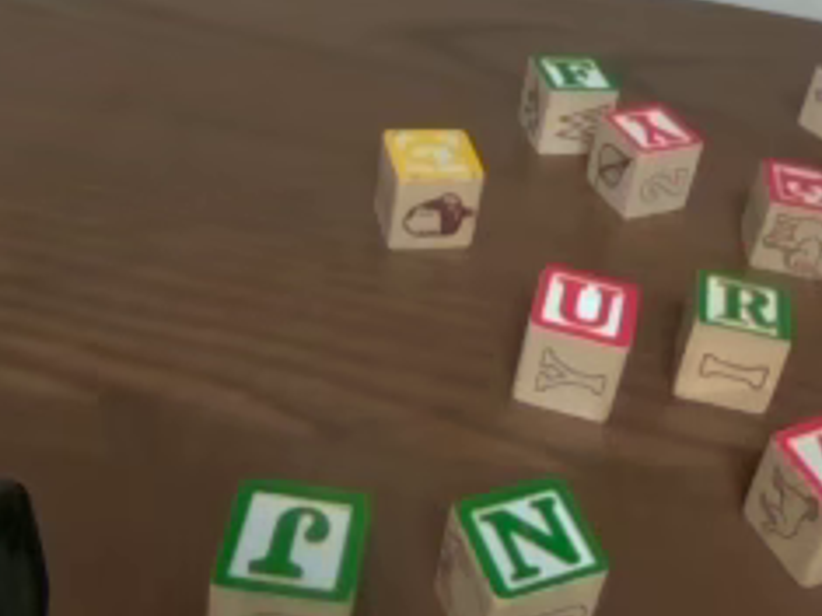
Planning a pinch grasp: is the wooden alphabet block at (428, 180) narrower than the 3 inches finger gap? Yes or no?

Yes.

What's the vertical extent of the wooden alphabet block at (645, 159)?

Approximately 1.3 inches.

